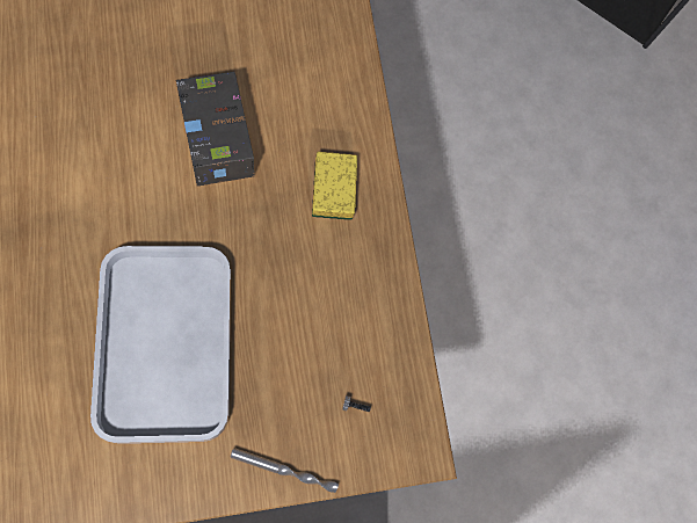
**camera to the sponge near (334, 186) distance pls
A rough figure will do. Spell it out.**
ninety-eight centimetres

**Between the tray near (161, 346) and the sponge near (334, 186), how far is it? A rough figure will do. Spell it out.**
thirty-one centimetres

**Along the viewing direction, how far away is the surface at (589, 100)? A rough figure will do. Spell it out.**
two hundred five centimetres

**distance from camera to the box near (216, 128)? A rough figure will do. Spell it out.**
ninety-five centimetres

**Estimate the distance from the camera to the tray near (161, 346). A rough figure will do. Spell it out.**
ninety-two centimetres

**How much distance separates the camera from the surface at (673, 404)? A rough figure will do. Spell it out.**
one hundred eighty-two centimetres

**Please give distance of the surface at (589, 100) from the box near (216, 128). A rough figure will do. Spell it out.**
one hundred forty-two centimetres

